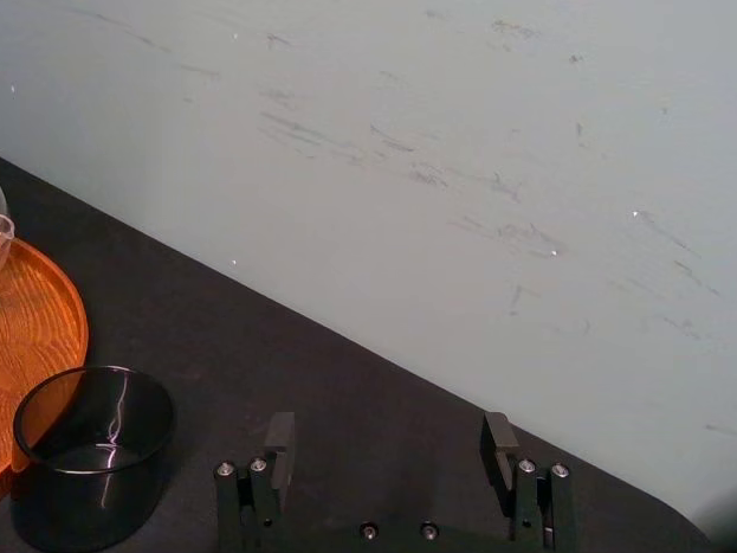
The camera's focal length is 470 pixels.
Operator: which one is more distant point (395,312) or point (676,319)
Robot: point (395,312)
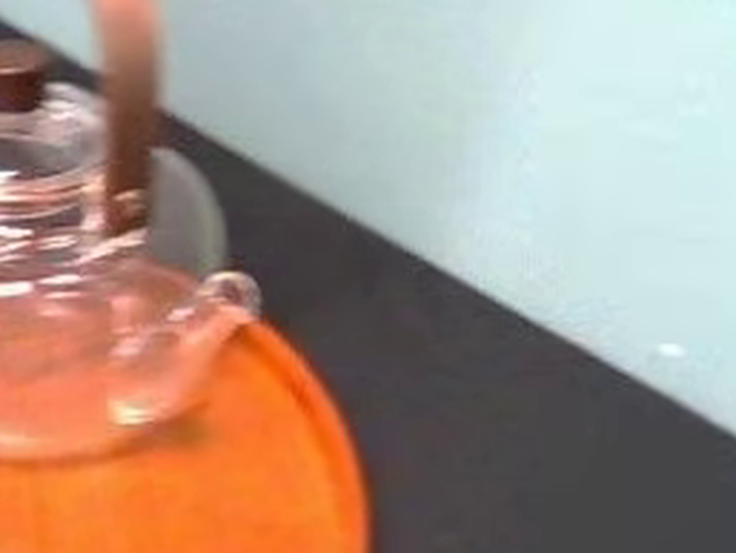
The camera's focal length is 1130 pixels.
Operator: which one is more distant point (433,302) or point (176,222)
Robot: point (433,302)
